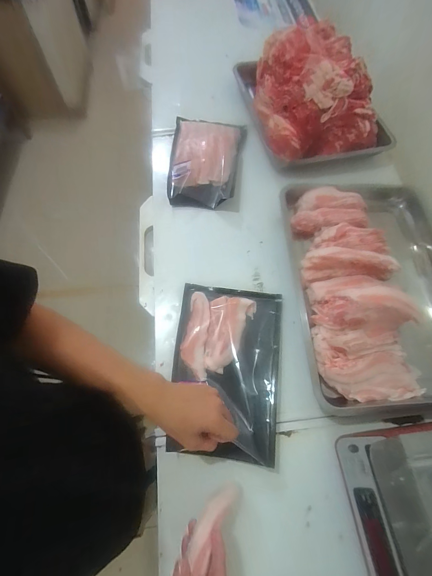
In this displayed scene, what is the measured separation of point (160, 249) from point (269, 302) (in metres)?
0.275

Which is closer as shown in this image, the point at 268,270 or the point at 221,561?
the point at 221,561

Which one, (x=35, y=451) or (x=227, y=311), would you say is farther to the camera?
(x=227, y=311)

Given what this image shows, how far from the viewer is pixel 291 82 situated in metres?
0.612

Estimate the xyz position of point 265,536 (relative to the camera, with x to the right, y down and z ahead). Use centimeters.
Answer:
(7.7, 38.5, 41.9)

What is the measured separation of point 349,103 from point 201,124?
0.365 m

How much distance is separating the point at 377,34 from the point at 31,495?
71.14 inches

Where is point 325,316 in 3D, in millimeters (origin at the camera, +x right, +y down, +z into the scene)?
(203, 52, 500)

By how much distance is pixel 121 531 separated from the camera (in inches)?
16.77

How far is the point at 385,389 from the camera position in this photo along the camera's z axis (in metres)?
0.476

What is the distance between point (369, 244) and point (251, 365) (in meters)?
0.355

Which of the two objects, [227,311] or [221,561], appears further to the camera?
[227,311]

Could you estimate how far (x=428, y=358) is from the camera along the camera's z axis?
52.5 centimetres

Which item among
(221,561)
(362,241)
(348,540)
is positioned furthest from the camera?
(362,241)

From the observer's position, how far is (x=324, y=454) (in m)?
0.450

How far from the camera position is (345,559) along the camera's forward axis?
1.317 feet

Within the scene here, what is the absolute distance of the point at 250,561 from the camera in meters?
0.410

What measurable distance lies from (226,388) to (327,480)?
0.212m

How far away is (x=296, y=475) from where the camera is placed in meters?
0.443

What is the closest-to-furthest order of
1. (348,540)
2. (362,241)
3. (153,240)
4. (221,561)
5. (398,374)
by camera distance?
(221,561) < (348,540) < (398,374) < (362,241) < (153,240)

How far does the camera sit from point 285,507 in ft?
1.410

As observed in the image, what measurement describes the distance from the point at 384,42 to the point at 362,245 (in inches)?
47.57

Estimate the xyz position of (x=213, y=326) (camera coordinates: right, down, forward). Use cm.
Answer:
(-0.4, 7.6, 53.2)
